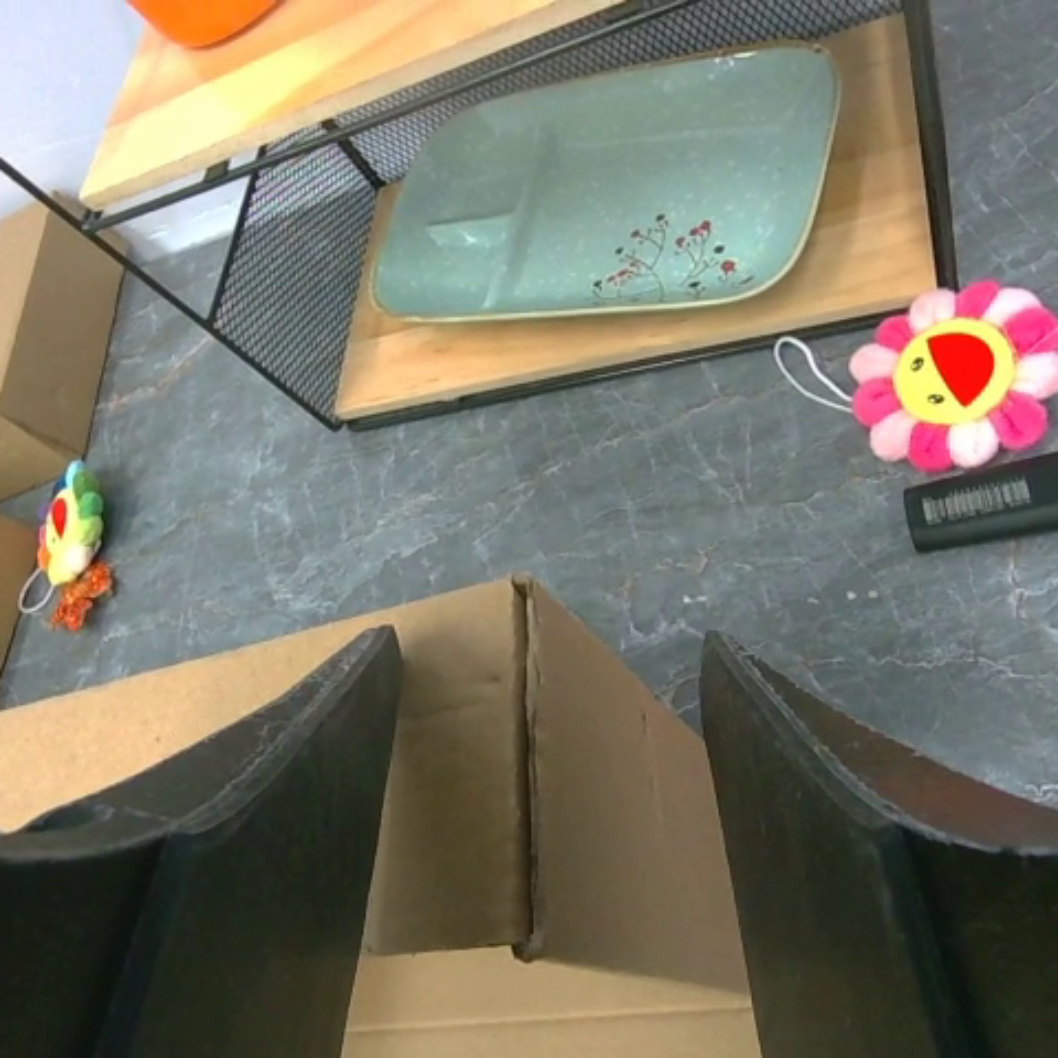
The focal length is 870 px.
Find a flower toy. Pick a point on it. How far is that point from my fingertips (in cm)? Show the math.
Where the fingertips would meet: at (551, 652), depth ≈ 14.9 cm
Flower toy: at (69, 538), depth ≈ 48.8 cm
Forward = object depth − fingertip depth = 48.8 − 14.9 = 33.9 cm
Right of the fingertips ≈ -28.0 cm
Down from the fingertips ≈ -1.6 cm
Total distance = √(forward² + right² + down²) = √(33.9² + (-28.0)² + (-1.6)²) = 44.0 cm
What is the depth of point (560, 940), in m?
0.133
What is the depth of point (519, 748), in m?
0.137
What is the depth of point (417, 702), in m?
0.147
